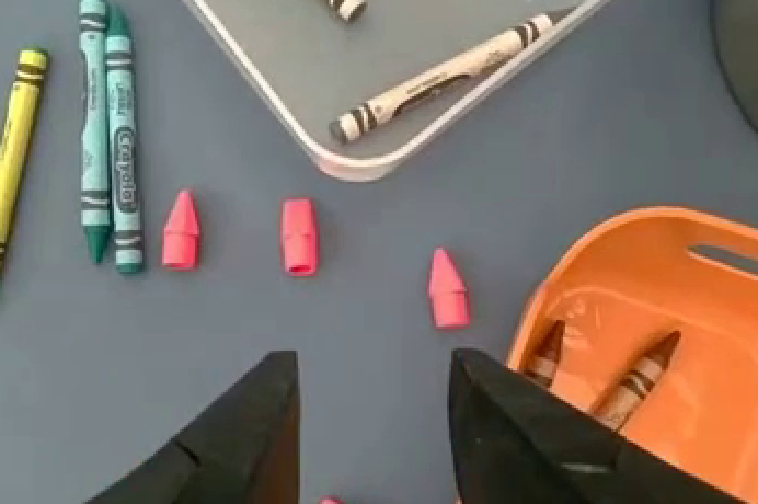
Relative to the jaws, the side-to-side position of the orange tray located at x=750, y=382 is 12.7 cm to the right.
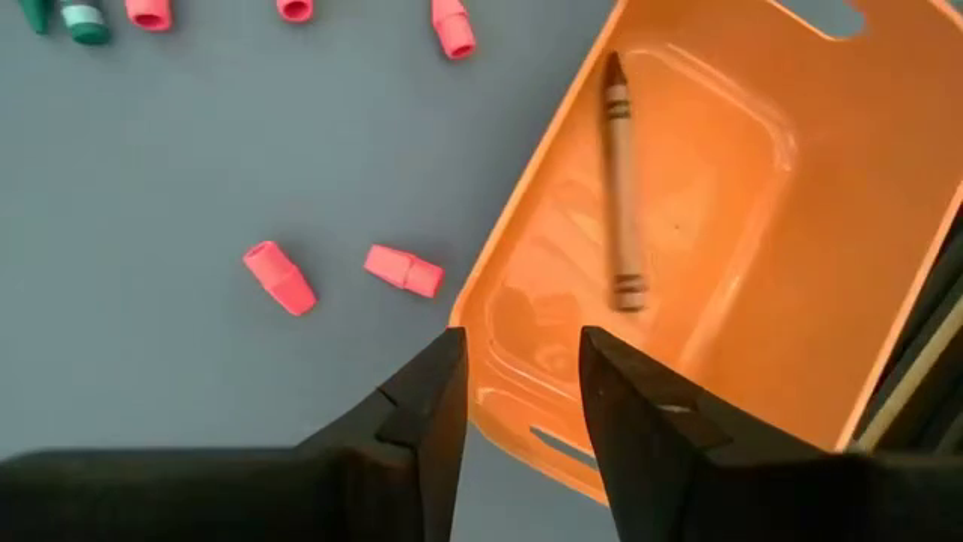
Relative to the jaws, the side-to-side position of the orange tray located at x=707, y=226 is 7.2 cm to the right.
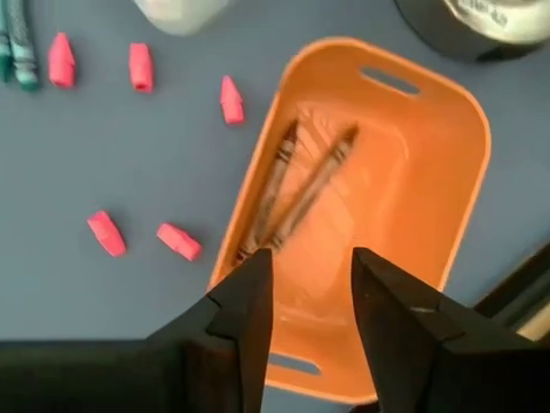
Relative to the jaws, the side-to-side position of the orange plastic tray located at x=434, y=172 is 7.4 cm to the right.
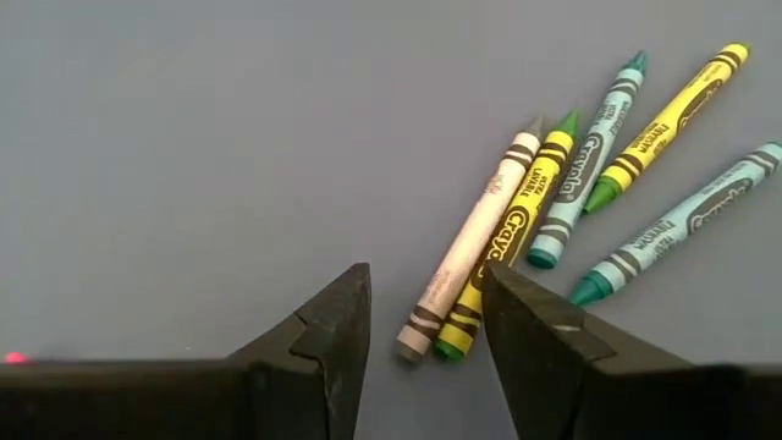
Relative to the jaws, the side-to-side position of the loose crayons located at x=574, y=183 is 4.8 cm to the right.
